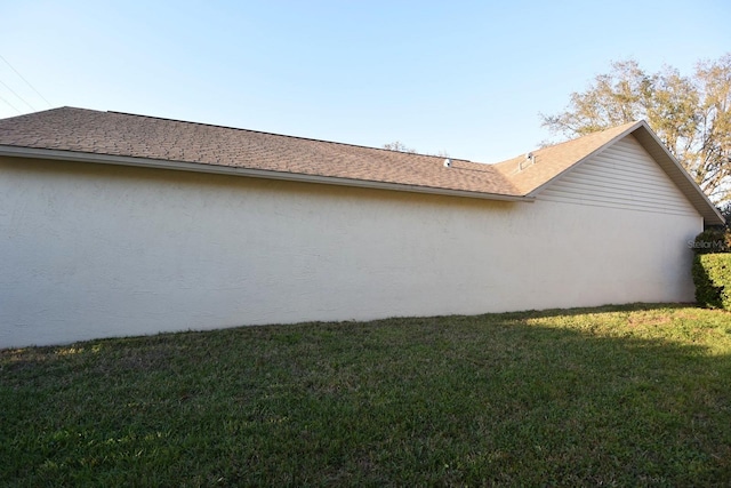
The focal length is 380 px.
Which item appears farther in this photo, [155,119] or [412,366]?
[155,119]

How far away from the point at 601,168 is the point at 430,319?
641 centimetres

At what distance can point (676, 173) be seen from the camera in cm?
1053

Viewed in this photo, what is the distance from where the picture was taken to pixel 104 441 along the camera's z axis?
9.37ft

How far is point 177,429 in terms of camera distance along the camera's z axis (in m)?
3.08

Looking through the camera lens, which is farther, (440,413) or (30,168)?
(30,168)

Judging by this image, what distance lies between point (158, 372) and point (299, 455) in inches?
99.3

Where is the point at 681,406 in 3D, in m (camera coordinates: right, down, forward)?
(3.06, 1.57, 3.69)

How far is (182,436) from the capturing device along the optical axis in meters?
2.96

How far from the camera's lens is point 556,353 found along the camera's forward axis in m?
5.32

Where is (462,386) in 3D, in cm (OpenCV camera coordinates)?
(102, 151, 403)

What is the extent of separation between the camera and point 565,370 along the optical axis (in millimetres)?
4613

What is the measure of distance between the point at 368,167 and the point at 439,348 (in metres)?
4.35

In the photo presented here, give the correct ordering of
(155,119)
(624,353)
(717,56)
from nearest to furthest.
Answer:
(624,353)
(155,119)
(717,56)

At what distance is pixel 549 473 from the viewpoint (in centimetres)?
258

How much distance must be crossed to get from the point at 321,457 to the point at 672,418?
3146 mm

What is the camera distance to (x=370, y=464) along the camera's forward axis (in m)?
2.65

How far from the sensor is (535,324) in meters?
7.33

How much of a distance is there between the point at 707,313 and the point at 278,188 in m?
10.0

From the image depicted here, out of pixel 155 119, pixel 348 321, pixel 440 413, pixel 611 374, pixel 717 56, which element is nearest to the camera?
pixel 440 413

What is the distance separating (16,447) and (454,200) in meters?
7.55

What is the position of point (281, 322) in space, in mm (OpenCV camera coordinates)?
(-1504, 1412, 6816)
